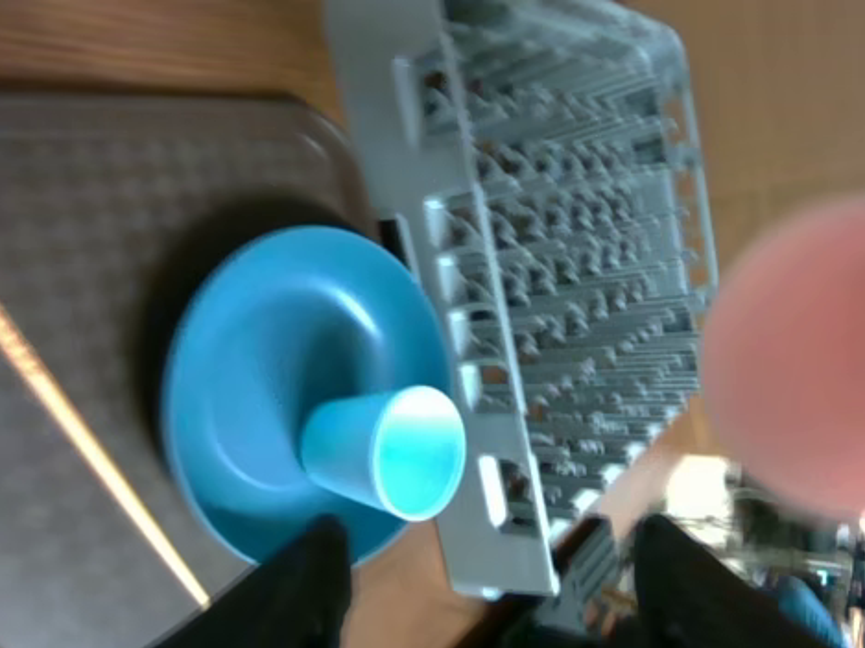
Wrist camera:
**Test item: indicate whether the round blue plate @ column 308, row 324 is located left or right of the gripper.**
The answer is left.

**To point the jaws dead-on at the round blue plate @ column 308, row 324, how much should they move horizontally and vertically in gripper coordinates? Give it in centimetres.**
Go 11.7 centimetres to the left and 9.5 centimetres down.

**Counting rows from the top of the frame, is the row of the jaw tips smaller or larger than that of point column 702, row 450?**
The row number is larger for the jaw tips.

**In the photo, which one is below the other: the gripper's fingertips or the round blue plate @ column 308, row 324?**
In the photo, the gripper's fingertips are below the round blue plate @ column 308, row 324.

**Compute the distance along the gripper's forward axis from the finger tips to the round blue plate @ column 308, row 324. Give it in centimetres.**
That'd be 28.3 centimetres.

